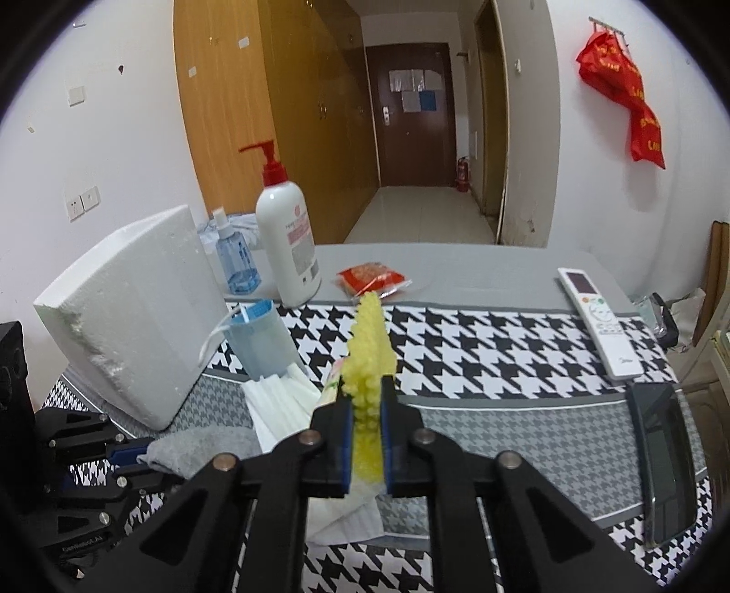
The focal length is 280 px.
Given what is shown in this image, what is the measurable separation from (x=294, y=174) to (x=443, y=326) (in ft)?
4.507

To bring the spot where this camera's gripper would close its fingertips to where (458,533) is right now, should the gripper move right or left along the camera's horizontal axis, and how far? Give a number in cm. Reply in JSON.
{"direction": "right", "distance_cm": 1.8}

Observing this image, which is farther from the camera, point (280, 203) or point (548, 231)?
point (548, 231)

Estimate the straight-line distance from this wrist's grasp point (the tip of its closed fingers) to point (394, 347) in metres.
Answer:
0.140

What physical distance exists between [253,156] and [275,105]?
0.290 m

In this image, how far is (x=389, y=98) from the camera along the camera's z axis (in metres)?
2.746

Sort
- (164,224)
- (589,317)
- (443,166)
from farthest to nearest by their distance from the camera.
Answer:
1. (443,166)
2. (589,317)
3. (164,224)

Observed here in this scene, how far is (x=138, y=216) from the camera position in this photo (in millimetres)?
952

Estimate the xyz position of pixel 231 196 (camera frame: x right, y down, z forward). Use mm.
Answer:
(-756, -640, 1351)

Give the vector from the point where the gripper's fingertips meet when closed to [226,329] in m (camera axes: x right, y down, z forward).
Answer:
(-0.096, -0.024, 0.046)

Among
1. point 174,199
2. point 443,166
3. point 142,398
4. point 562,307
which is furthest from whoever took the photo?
point 443,166

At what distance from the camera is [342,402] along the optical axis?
0.096m

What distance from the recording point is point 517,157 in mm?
1322

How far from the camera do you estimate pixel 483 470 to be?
2.56 inches

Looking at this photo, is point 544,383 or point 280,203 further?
point 280,203

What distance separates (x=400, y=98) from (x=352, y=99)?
0.984 m

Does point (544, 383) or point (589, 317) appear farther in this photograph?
point (589, 317)

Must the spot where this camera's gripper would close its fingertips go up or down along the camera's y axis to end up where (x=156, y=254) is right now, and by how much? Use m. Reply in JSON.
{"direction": "up", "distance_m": 0.087}

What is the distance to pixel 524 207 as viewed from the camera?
1327 millimetres

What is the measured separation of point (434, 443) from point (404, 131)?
148.04 inches

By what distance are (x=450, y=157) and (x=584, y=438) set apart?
370.7 centimetres

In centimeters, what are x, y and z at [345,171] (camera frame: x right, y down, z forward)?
(-17.1, -117.1, 214.3)

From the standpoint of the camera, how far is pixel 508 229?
168.1cm

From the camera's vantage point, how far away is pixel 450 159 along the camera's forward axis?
10.214 feet

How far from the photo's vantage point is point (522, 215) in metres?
1.375

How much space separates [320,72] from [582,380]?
2.177 m

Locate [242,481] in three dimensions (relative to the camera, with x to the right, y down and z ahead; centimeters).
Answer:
(-3.4, 4.8, 6.2)
